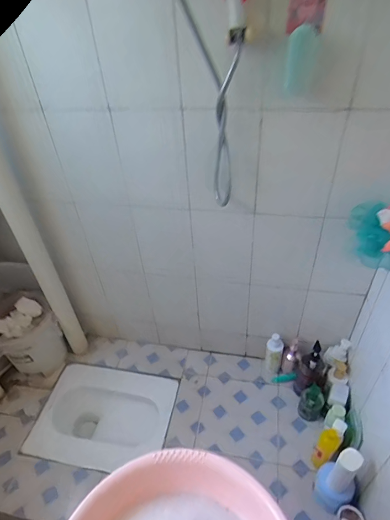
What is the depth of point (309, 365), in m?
1.190
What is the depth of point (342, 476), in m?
0.920
